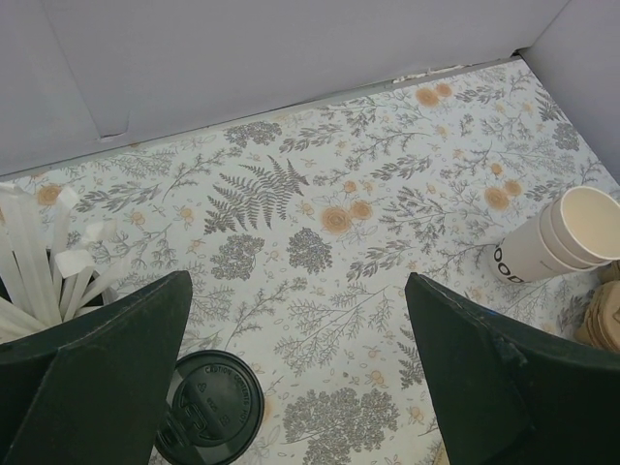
The approach depth from the fingertips to the white paper cup near (584, 215) is about 8.0 inches.
The horizontal offset in the image from the tool tip to the white paper cup near (584, 215) is 12.3 inches right.
The lateral move that lines the hand up with the lid near (209, 425) is 2.7 inches left.
